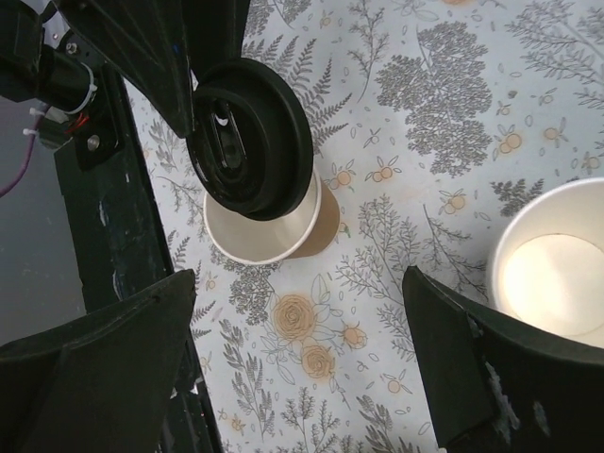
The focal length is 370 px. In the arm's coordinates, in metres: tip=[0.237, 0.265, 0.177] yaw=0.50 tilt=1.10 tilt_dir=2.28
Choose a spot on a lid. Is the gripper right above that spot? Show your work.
Lid: at (252, 152)
Going straight down, the gripper lands at: (377, 288)
Gap right in the picture ≈ -0.032 m
Gap up in the picture ≈ 0.064 m
Picture right, in the arm's axes = (cos(yaw), sin(yaw)) = (cos(0.50), sin(0.50)) = (0.878, 0.479)
Picture up, in the arm's axes = (-sin(yaw), cos(yaw)) = (-0.479, 0.878)
Move = gap right * picture right + gap up * picture up = -0.032 * (0.878, 0.479) + 0.064 * (-0.479, 0.878) = (-0.059, 0.041) m
New position = tip + move = (0.237, 0.265) + (-0.059, 0.041) = (0.178, 0.306) m
Distance to move = sqrt((-0.059)^2 + 0.041^2) = 0.072 m
Lined up (within 0.02 m)? 0.072 >= 0.02, so no
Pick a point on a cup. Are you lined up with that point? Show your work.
Cup: at (247, 247)
Going straight down, the gripper lands at: (377, 288)
Gap right in the picture ≈ -0.075 m
Gap up in the picture ≈ 0.027 m
Picture right, in the arm's axes = (cos(yaw), sin(yaw)) = (cos(0.50), sin(0.50)) = (0.878, 0.479)
Picture up, in the arm's axes = (-sin(yaw), cos(yaw)) = (-0.479, 0.878)
Move = gap right * picture right + gap up * picture up = -0.075 * (0.878, 0.479) + 0.027 * (-0.479, 0.878) = (-0.079, -0.012) m
New position = tip + move = (0.237, 0.265) + (-0.079, -0.012) = (0.158, 0.253) m
Distance to move = sqrt((-0.079)^2 + (-0.012)^2) = 0.080 m
Lined up (within 0.02 m)? 0.080 >= 0.02, so no
